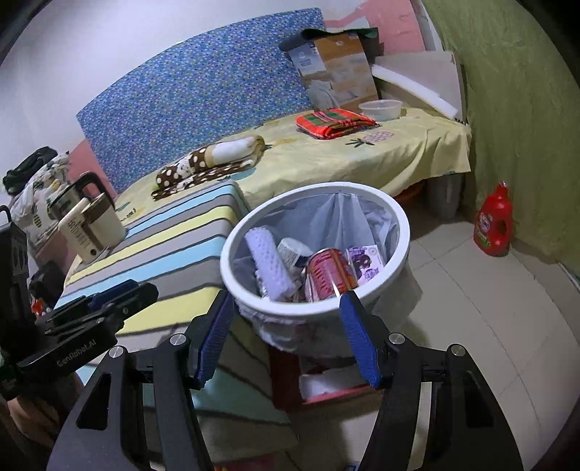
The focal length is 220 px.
Question: please estimate depth for the spot at pixel (355, 84)
Answer: Around 97.1 cm.

Question: Give me the range from the camera to the spot at pixel (167, 400).
Answer: Around 4.6 cm.

Question: What's the length of the vector from the spot at pixel (101, 215) to the spot at pixel (113, 325)?
Answer: Around 48.4 cm.

Question: Give me the range from the camera to the spot at pixel (101, 215).
Answer: Around 42.7 cm.

